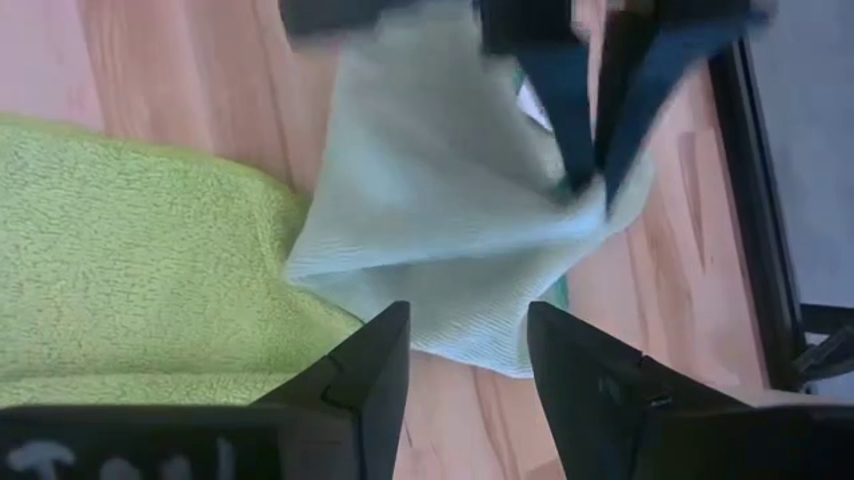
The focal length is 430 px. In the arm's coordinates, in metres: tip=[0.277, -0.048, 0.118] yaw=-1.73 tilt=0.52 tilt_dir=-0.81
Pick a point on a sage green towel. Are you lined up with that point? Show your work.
Sage green towel: pixel (155, 318)
Going straight down, the gripper lands at: (383, 290)
Gap right in the image ~ -0.102 m
Gap up in the image ~ -0.013 m
Image right, in the arm's axes = (cos(yaw), sin(yaw)) = (cos(-1.73), sin(-1.73)) = (-0.159, -0.987)
Image up, in the arm's axes = (-sin(yaw), cos(yaw)) = (0.987, -0.159)
Move = gap right * image right + gap up * image up = -0.102 * (-0.159, -0.987) + (-0.013) * (0.987, -0.159) = (0.003, 0.103) m
Goal = tip + move = (0.277, -0.048) + (0.003, 0.103) = (0.280, 0.055) m
Distance to move = sqrt(0.003**2 + 0.103**2) = 0.103 m
Lined up (within 0.02 m)? 0.103 >= 0.02, so no
